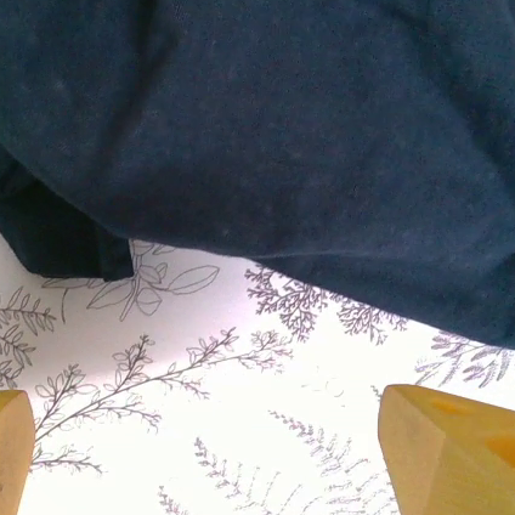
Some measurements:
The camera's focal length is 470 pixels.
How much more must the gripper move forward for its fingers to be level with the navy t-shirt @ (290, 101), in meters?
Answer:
0.090
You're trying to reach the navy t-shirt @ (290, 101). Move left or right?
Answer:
right
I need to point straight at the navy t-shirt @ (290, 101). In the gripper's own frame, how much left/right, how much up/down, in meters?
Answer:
right 0.029, up 0.043
